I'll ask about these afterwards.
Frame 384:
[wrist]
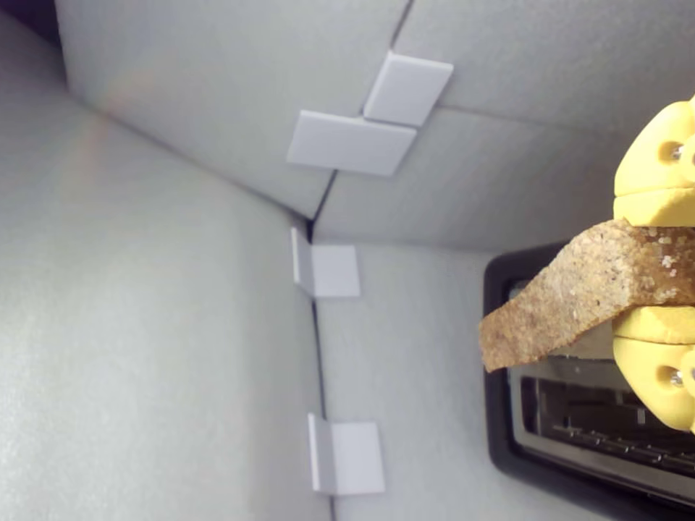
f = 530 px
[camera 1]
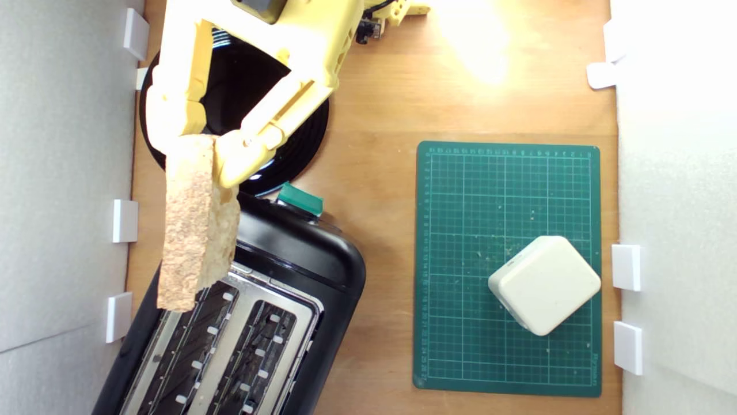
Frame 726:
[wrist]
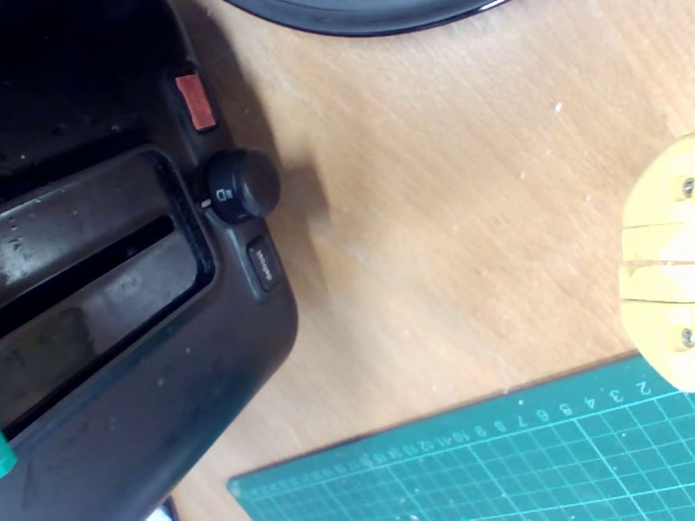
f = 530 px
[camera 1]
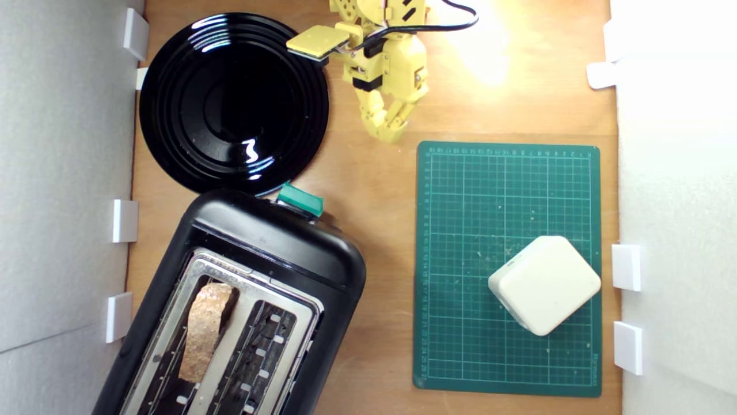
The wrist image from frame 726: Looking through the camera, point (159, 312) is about 23 cm away.
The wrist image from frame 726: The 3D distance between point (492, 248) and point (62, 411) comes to 21 cm.
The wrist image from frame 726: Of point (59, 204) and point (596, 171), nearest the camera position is point (59, 204).
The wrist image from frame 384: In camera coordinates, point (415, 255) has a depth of 76 cm.
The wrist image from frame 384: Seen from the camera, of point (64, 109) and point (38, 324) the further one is point (64, 109).
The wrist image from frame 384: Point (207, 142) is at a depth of 56 cm.
